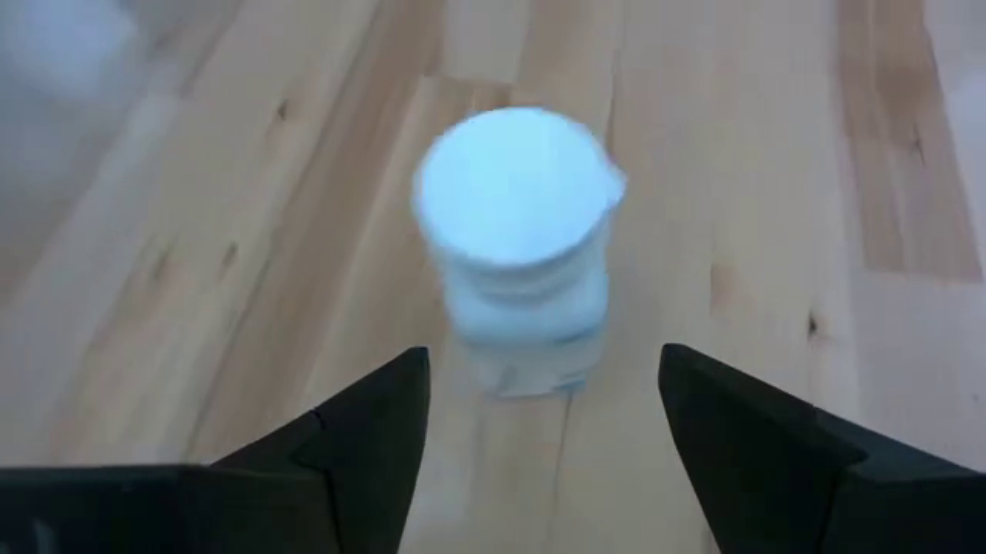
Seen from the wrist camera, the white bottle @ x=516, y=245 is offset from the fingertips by 0.7 centimetres to the left.
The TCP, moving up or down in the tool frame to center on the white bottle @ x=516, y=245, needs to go 3.1 centimetres up.
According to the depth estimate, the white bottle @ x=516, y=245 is 9.0 centimetres from the camera.
